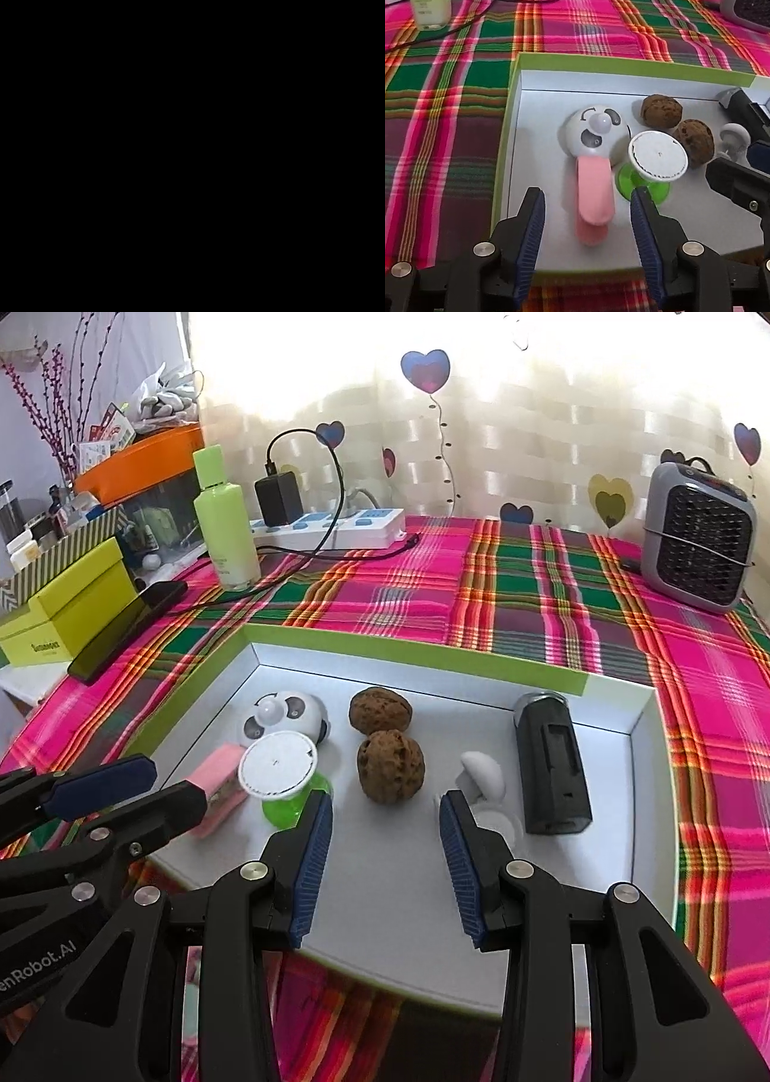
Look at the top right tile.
Please tell me the depth of the spot at <628, 220> as seen from the camera.
1. 335 millimetres 2. 157 millimetres 3. 74 millimetres 4. 35 millimetres
2.
quick check: the spot at <657, 146> or the spot at <495, 261> closer to cam?
1. the spot at <657, 146> 2. the spot at <495, 261>
2.
Need to know if the spot at <625, 258> is further from the camera than the spot at <553, 160>.
1. Yes 2. No
2.
Between the spot at <717, 212> and the spot at <474, 65>, how far is it?
1. 222 millimetres 2. 393 millimetres 3. 70 millimetres 4. 125 millimetres
1.
Does the spot at <717, 212> or the spot at <474, 65> sit farther from the camera?
1. the spot at <474, 65> 2. the spot at <717, 212>
1.
